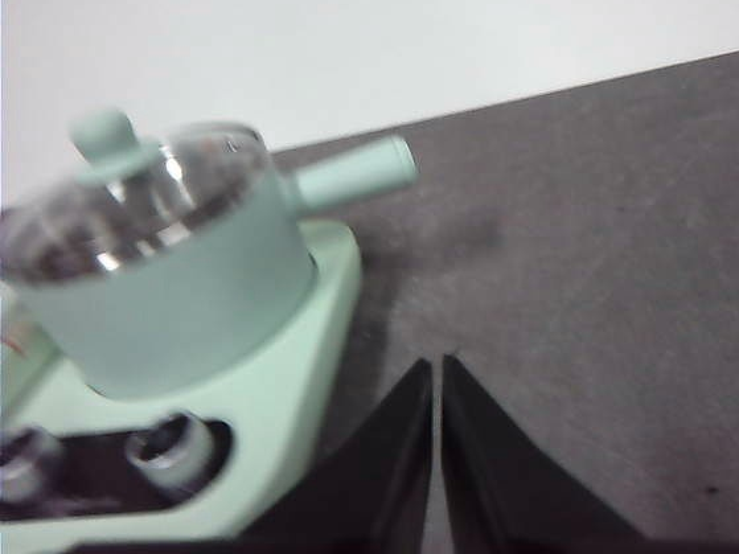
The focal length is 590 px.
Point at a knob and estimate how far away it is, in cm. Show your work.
Position in the image: (172, 451)
Endpoints: (152, 427), (205, 480)
Size in pixels = √((205 − 152)² + (480 − 427)²) = 75 px
Real size ≈ 3.5 cm
Depth = focal length × real size / size in pixels = 590 × 3.5 / 75 = 27.5 cm
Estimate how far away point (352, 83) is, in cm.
73.6
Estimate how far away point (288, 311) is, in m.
0.35
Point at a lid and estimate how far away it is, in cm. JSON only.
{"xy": [146, 193], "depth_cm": 32.2}
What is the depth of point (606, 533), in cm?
6.7
